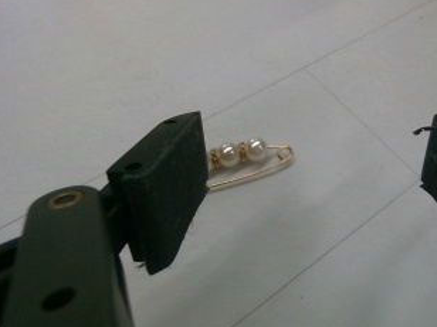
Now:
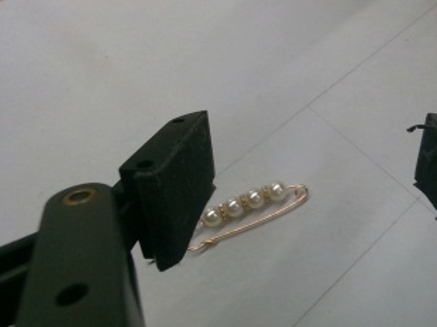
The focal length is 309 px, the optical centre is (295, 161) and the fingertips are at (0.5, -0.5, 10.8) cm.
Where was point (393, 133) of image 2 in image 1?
[398, 106]
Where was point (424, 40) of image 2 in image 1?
out of view
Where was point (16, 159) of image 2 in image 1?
out of view
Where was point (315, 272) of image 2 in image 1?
[290, 248]
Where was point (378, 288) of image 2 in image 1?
[364, 275]
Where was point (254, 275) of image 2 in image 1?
[214, 243]
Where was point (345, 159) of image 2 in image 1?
[341, 126]
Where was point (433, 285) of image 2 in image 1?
[432, 278]
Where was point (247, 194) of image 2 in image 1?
[220, 149]
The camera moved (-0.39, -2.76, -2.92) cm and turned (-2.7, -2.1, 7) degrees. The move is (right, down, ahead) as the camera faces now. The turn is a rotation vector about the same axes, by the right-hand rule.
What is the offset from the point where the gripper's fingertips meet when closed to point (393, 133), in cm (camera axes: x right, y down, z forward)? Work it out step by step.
Match in image 1: (398, 106)
Lens distortion: small
Without the rotation = (398, 106) rotated by (2.7, 2.1, -7) degrees = (403, 77)
Disparity in y = 77 - 133 = -56 px
Pixels from centre = 77 - 161 = -84 px
Depth = (focal length * move down - pixels from centre * move ahead) / disparity = (309 * (-2.76) - (-84) * (-2.92)) / (-56) = (-852.84 - 245.28) / (-56) = -1098.12 / (-56) = 19.6 cm
Right of the camera = (x - centre x) * depth / focal length = (393 - 295) * 19.6 / 309 = 6.2 cm
Down from the camera = (y - centre y) * depth / focal length = (133 - 161) * 19.6 / 309 = -1.8 cm
From the fingertips = (right, down, depth) - fingertips = (6.2, -1.8, 19.6) - (0.5, -0.5, 10.8) = (5.7, -1.3, 8.8) cm
Is that point where the fingertips would close? no
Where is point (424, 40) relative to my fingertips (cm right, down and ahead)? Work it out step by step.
Match in image 1: out of view, so can't triangulate
Depth ~ 23.0 cm
Right of the camera = (x - centre x) * depth / focal length = (424 - 295) * 23.0 / 309 = 9.6 cm
Down from the camera = (y - centre y) * depth / focal length = (40 - 161) * 23.0 / 309 = -9.0 cm
From the fingertips = (right, down, depth) - fingertips = (9.6, -9.0, 23.0) - (0.5, -0.5, 10.8) = (9.1, -8.5, 12.2) cm
Is that point where the fingertips would close? no
